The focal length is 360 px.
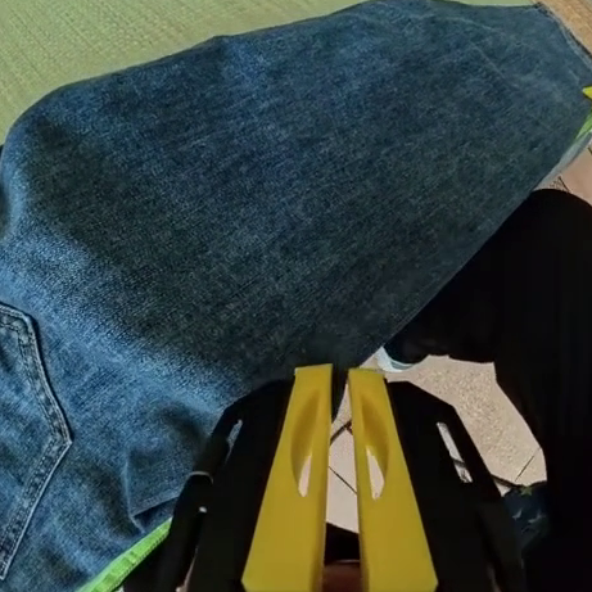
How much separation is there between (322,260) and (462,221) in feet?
0.409

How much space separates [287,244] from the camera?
0.779 feet

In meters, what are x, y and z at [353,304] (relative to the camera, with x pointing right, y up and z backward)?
(0.039, -0.005, -0.245)

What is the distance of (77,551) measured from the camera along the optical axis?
17.8 centimetres

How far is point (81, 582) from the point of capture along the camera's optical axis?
0.174 metres

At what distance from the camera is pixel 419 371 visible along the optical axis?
2.973 feet

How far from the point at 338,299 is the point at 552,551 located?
30.8 cm

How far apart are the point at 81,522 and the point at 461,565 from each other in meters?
0.238

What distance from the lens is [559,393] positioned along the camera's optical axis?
0.272 meters

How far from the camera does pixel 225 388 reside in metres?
0.214

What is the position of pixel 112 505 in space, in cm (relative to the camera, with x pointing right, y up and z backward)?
(-12.4, -12.5, -19.1)

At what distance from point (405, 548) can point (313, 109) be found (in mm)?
269

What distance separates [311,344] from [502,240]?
225 millimetres

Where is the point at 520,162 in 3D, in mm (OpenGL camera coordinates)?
(207, 140, -301)

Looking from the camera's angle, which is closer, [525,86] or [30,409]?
[30,409]

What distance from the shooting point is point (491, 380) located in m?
0.919

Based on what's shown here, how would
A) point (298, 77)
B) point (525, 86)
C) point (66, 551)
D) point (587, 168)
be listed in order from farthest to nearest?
point (587, 168), point (525, 86), point (298, 77), point (66, 551)

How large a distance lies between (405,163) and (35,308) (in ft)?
0.898

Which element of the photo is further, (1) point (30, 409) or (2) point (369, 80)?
(2) point (369, 80)

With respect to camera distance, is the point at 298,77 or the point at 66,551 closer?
the point at 66,551

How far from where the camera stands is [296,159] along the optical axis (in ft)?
0.805

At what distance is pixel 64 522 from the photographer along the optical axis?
0.597 ft

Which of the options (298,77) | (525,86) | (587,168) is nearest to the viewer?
(298,77)
